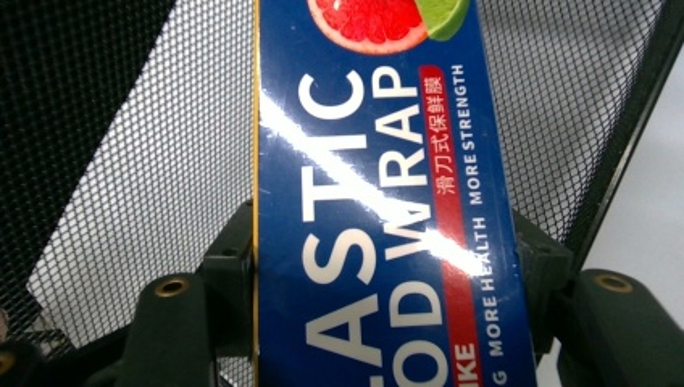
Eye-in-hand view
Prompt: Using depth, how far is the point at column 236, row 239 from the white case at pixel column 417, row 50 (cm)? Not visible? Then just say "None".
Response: None

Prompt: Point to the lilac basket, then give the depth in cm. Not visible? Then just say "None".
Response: None

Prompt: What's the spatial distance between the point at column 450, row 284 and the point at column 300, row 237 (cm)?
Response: 3.3

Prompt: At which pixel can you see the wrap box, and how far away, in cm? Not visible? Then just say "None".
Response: column 379, row 200, 7.8 centimeters

